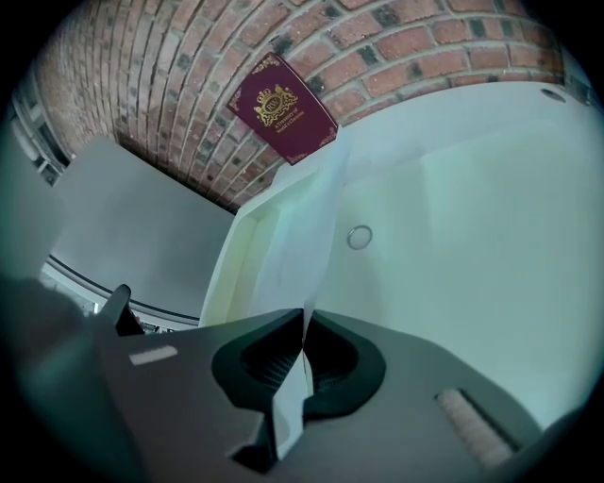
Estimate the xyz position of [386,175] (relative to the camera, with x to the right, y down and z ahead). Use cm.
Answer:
(10.2, -7.9, 15.5)

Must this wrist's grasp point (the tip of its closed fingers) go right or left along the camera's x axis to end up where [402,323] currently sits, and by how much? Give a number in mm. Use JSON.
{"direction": "right", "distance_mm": 86}

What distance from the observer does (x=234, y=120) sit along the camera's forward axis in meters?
0.290

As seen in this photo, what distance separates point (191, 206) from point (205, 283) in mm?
325

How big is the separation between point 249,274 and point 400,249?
0.811 feet

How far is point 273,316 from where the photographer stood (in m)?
0.088

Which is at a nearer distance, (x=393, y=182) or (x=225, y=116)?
(x=393, y=182)

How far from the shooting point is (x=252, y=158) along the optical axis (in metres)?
0.406

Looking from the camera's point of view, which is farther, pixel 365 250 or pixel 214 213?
pixel 214 213

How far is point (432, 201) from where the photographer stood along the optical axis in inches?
4.38

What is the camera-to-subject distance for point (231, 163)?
43.4 cm

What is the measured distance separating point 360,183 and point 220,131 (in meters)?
0.426

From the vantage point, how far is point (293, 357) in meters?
0.088

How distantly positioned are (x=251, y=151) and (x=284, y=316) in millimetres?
461

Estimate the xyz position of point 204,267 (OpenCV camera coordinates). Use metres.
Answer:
(-0.410, 0.117, 0.508)

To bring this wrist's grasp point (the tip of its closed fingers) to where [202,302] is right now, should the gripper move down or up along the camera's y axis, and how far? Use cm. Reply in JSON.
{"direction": "down", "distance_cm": 20.4}

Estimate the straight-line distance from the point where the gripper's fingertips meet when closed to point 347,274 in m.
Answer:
0.062

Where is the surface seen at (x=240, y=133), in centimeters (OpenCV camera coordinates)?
(-18.1, -29.8, 32.8)

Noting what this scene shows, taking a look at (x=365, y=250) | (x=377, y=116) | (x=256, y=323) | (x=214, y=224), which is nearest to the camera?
(x=256, y=323)

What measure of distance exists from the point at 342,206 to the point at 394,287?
0.114 m

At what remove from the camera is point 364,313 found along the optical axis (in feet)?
0.372

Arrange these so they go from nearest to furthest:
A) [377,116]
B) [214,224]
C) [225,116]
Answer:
[377,116] < [225,116] < [214,224]

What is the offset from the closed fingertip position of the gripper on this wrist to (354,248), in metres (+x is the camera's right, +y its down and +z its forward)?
(0.060, -0.043, 0.038)

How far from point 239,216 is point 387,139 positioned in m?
0.320

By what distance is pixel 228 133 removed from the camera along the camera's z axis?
32.7cm

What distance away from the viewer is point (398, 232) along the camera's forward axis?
0.396 feet

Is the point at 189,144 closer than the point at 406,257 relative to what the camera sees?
No
